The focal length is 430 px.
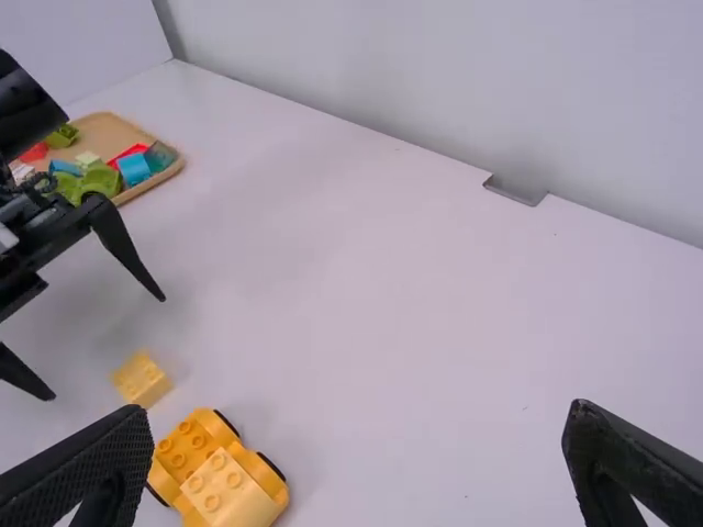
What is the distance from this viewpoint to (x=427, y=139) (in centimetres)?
56.8

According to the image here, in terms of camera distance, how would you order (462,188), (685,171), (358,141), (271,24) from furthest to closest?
(271,24), (358,141), (462,188), (685,171)

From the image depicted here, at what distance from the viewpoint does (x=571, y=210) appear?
0.44 metres

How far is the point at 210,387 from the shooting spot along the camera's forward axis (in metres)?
0.34

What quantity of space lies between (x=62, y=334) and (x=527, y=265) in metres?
0.43

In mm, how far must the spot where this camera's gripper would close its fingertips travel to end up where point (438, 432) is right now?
227

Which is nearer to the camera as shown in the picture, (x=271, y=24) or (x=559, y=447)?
(x=559, y=447)

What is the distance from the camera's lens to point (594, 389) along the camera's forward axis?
0.31 m

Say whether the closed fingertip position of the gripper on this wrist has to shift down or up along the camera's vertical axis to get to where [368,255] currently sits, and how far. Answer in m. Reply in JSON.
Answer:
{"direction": "up", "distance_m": 0.048}

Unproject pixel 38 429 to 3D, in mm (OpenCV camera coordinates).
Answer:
(-243, 125, 329)

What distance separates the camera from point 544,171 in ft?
1.57

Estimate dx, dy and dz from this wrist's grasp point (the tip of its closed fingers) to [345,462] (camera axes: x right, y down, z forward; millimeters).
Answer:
(-6, 97, 196)

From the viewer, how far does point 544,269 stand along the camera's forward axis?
392 mm

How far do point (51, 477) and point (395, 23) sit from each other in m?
0.54

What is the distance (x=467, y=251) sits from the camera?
0.42m

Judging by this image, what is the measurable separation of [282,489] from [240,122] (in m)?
0.54

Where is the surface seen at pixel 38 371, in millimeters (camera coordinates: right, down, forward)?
(-271, 89, 368)

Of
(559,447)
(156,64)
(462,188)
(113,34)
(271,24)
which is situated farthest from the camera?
(156,64)

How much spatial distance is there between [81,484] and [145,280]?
27.8cm

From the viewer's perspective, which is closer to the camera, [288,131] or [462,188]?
[462,188]

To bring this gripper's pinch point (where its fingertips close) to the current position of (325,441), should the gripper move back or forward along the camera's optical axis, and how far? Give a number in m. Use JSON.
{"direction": "forward", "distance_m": 0.207}

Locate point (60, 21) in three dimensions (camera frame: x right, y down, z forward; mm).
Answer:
(-477, -404, 698)

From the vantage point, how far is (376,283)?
1.310ft

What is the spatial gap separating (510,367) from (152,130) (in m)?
0.61

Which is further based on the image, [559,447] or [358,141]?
[358,141]

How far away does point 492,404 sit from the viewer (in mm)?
309

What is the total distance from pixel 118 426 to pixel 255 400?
0.26 meters
